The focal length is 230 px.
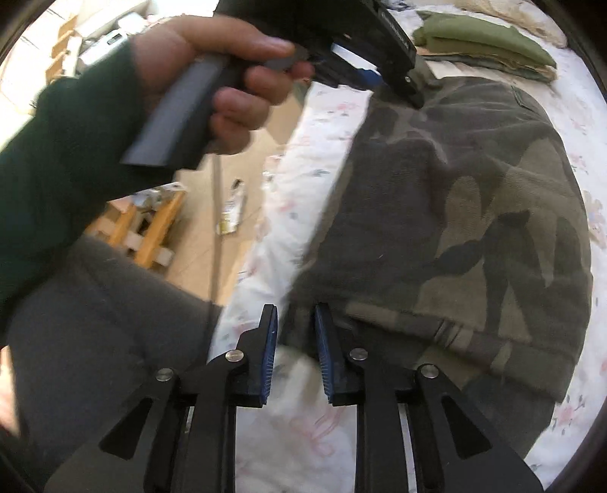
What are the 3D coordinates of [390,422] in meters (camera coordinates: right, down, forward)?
(0.025, 0.045, 0.045)

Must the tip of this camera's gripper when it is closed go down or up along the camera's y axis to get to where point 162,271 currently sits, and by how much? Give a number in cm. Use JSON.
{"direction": "down", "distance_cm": 8.4}

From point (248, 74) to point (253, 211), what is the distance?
0.966m

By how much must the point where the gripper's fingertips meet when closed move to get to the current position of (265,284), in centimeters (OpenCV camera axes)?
(-2.9, -0.4, 9.6)

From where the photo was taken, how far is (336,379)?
71mm

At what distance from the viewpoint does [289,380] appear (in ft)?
0.545

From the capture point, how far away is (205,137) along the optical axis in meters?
0.080

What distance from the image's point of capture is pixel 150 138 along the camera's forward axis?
2.68 inches

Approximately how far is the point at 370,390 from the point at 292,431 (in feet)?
0.451

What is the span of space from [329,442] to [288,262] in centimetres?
16.6

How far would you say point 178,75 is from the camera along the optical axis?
65 mm

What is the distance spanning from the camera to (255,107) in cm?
8.3

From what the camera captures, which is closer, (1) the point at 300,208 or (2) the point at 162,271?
(1) the point at 300,208

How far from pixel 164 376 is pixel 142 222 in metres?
1.577

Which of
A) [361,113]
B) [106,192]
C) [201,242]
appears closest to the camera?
[106,192]

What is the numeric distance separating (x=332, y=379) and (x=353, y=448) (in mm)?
115

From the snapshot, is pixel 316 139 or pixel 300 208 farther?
pixel 316 139

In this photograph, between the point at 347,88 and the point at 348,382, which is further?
the point at 347,88

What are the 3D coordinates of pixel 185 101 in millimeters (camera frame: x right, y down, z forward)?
(-42, -57, 68)

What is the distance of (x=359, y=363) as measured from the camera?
7.3cm

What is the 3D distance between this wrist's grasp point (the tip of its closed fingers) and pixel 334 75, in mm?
171

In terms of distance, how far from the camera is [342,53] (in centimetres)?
34.6

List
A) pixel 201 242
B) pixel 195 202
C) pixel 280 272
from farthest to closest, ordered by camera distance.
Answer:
pixel 195 202 > pixel 201 242 > pixel 280 272

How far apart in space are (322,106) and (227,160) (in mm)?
1248

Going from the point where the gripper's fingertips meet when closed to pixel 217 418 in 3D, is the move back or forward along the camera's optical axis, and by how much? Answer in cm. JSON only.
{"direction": "back", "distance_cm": 8.0}

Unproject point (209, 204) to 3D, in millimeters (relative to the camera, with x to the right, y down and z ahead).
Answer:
(-488, -272, 1260)

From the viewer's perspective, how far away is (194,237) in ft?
3.933
